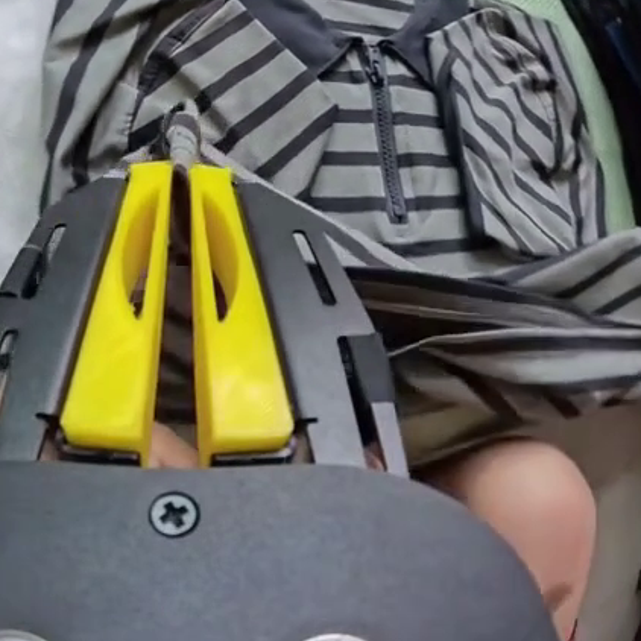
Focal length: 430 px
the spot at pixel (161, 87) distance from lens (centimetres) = 26.8
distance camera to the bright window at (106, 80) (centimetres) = not found
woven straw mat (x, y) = can't see any woven straw mat
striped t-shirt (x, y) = (344, 120)
